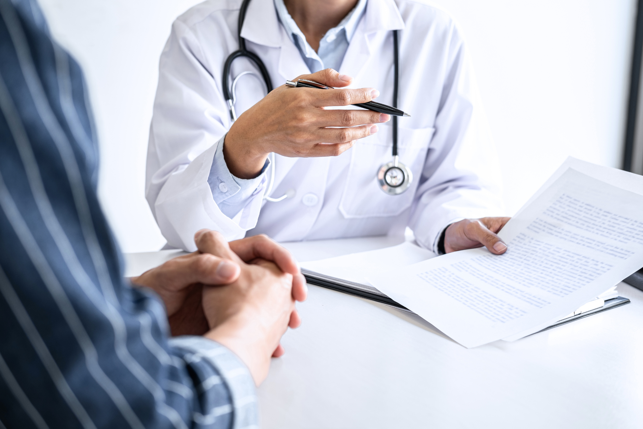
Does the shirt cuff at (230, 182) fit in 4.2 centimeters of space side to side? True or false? false
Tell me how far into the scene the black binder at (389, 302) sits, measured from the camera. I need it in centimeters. Close to 57.8 centimeters.
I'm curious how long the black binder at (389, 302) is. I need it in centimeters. Around 31.0 centimeters, longest side.
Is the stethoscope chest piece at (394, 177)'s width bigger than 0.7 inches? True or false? true
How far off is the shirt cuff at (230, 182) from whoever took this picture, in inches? The camera is 27.6 inches from the shirt cuff at (230, 182).
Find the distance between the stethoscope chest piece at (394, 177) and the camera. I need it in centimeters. Somewhere near 81.8 centimeters.
